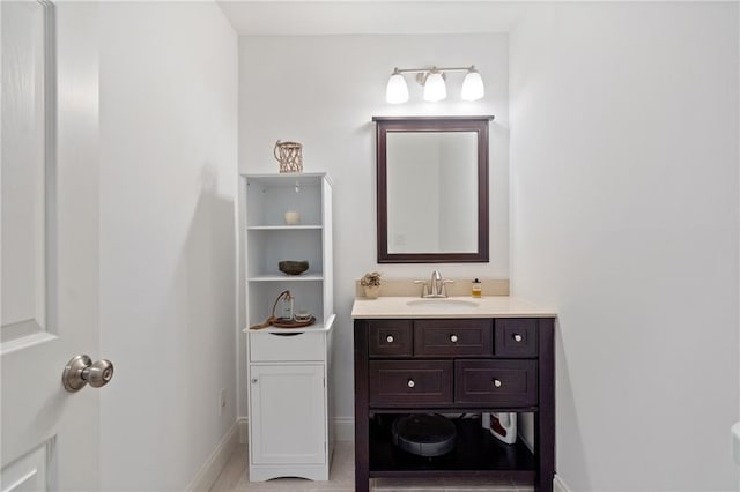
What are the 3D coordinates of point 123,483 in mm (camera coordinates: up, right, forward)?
(-767, -797, 1184)

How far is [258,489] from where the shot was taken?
1796 millimetres

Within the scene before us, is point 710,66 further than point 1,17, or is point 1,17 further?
point 710,66

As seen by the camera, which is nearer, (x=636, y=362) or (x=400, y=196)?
(x=636, y=362)

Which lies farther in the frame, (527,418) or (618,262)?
(527,418)

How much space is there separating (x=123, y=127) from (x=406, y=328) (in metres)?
1.32

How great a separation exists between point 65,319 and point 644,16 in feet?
5.55

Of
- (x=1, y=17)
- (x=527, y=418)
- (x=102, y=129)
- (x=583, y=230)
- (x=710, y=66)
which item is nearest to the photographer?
(x=1, y=17)

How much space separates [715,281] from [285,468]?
74.2 inches

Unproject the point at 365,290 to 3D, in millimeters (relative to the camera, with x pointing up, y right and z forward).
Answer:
(-261, -24, 2154)

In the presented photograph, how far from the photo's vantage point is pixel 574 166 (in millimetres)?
1513

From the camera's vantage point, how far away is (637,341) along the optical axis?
117 cm

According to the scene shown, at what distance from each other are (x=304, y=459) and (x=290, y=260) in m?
1.06

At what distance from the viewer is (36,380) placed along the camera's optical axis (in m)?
0.62

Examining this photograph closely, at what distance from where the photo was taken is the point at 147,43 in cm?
133

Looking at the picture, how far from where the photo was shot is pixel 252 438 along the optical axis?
1.83m

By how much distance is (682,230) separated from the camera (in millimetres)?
995

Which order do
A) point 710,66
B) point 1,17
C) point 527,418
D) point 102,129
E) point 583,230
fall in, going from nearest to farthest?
point 1,17, point 710,66, point 102,129, point 583,230, point 527,418

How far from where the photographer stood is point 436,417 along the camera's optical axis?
2.07m

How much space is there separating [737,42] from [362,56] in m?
1.81

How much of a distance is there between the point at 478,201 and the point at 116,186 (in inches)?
72.4

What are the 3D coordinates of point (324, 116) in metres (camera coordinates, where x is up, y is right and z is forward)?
(0.80, -0.28, 2.26)

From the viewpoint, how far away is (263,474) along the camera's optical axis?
6.03 ft
